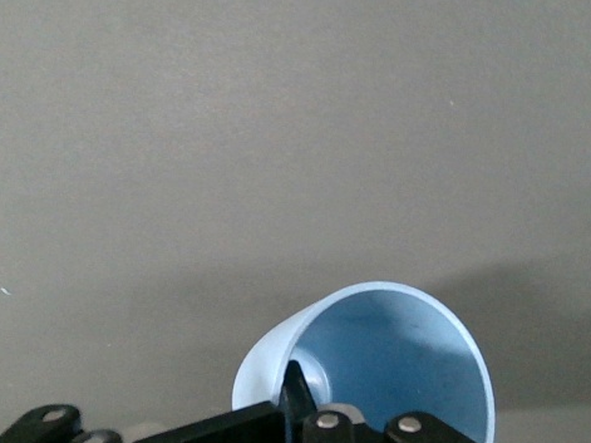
What's the straight distance from the point at 469,43 over to the pale-blue cup located at 388,359, in m? Answer in a sentence.
I get 0.154 m.
Of the point at 166,246 and the pale-blue cup located at 388,359, which one is farther from the camera? Answer in a sentence.
It would be the point at 166,246.
Please determine how far apart the point at 73,77 and the point at 482,383 are. (Unit: m) Tell me briefly.
0.290 m or so.
How much distance separates the camera from the point at 33,134, in m? Tell me briefly.
About 0.330 m from the camera.
Can you tell how far the point at 257,117 is from the camera, in m? Tell me briefly.
About 0.275 m.
What's the depth to the point at 262,87, in m? Tell me briefly.
About 0.271 m.
